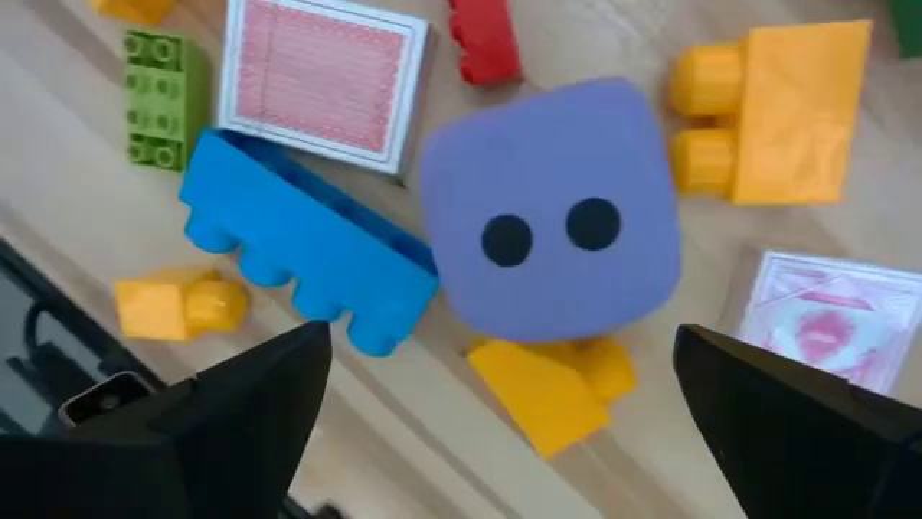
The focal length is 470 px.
Operator: Which of the purple foam die located at (549, 193) or the yellow plastic block located at (772, 84) has the larger y coordinate if y increases downward in the image?
(A) the yellow plastic block
(B) the purple foam die
Robot: B
Operator: Which of the purple foam die located at (549, 193) or the yellow plastic block located at (772, 84) would a right-to-left scan of the image pass over second?
(A) the purple foam die
(B) the yellow plastic block
Robot: A
Operator: If the arm must approach the long blue studded block located at (311, 237) from the side without crossing over the yellow plastic block located at (772, 84) in the image, should it come from the right or left?
(A) left
(B) right
Robot: A
Operator: Suppose the photo is turned upside down. Does the long blue studded block located at (311, 237) end up nearer the bottom than the yellow plastic block located at (772, 84)?
(A) no
(B) yes
Robot: A
Operator: Were the long blue studded block located at (311, 237) and the purple foam die located at (549, 193) swapped, would the camera then see the long blue studded block located at (311, 237) to the left or right of the purple foam die located at (549, 193)?
(A) right
(B) left
Robot: A
